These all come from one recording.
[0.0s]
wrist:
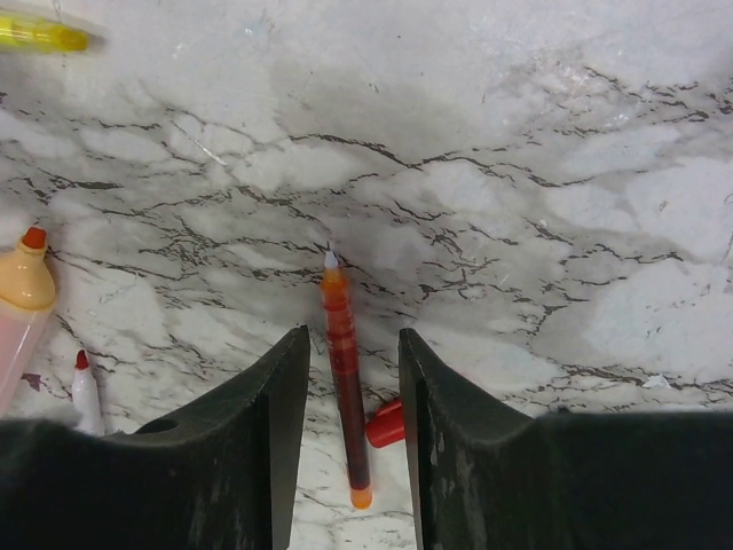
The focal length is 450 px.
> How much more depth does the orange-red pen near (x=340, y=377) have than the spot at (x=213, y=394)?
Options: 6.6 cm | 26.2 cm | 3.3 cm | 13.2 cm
6.6 cm
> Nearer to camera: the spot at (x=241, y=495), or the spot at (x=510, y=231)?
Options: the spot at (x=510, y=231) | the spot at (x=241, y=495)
the spot at (x=241, y=495)
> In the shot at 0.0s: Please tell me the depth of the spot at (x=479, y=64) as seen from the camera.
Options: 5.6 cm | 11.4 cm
11.4 cm
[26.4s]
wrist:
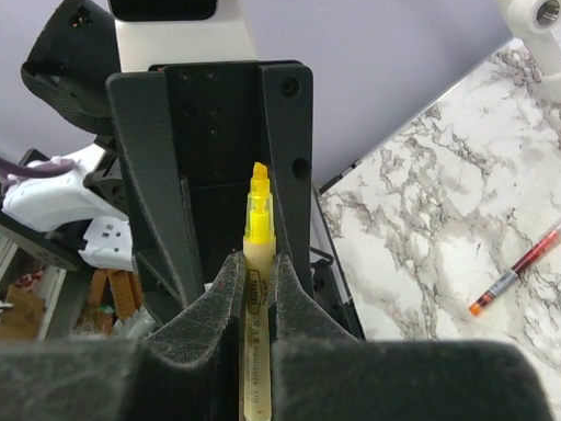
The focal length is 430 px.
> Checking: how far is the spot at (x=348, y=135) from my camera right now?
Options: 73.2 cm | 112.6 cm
73.2 cm
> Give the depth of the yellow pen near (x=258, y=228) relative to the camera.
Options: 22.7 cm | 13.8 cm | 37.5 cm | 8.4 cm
13.8 cm
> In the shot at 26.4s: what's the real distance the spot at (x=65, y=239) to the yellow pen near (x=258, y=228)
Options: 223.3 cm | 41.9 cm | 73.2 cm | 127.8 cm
41.9 cm
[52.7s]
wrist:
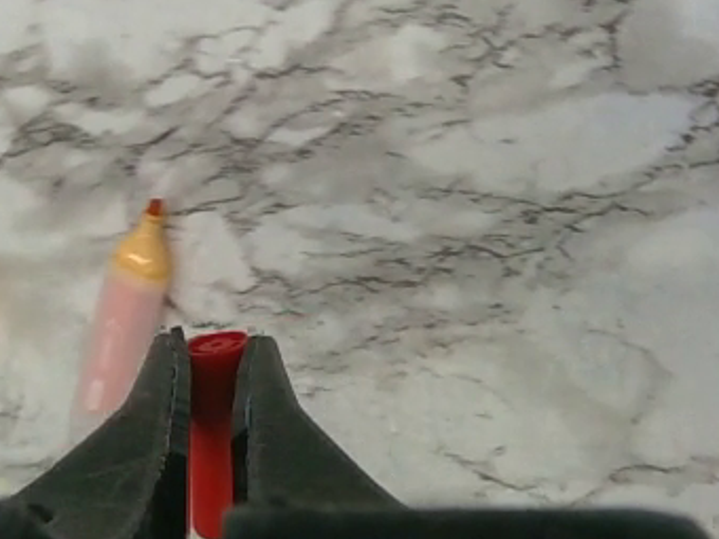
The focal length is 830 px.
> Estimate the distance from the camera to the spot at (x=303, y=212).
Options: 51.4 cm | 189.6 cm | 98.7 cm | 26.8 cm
26.8 cm
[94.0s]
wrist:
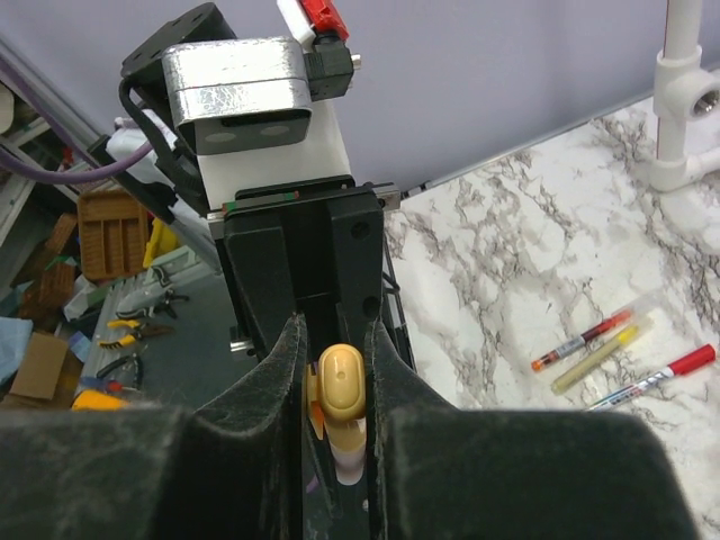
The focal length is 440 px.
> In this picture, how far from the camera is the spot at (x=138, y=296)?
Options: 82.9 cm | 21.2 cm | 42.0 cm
82.9 cm
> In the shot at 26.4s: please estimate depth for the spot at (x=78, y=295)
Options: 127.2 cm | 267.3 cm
267.3 cm
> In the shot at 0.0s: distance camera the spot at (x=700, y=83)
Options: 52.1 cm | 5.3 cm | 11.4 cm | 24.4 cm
11.4 cm
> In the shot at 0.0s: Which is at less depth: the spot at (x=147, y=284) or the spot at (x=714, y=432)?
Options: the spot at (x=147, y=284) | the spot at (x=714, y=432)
the spot at (x=714, y=432)
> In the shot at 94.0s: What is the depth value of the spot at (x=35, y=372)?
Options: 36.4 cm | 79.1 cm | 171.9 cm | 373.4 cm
171.9 cm
